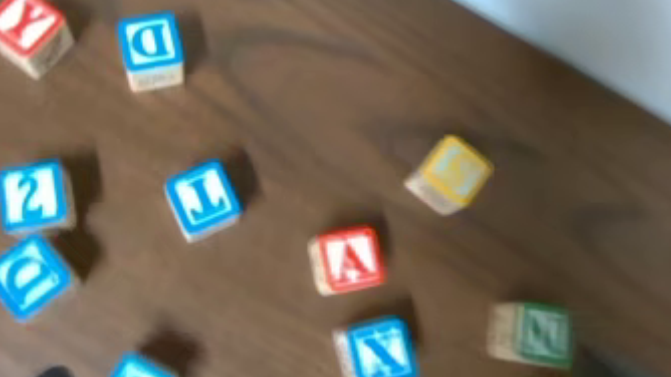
In this image, the depth of point (501, 53) is roughly 41.5 centimetres.
Relative to the camera, point (163, 353) sits at a depth of 33.7 centimetres.
The z-distance from the camera to point (414, 357) is 36.3 centimetres.
The depth of point (45, 115) is 35.0 centimetres.
The real-world distance between point (501, 53) and point (181, 271) is approximately 23.8 centimetres.
Measured from the camera, point (372, 303) is 36.5 centimetres away.
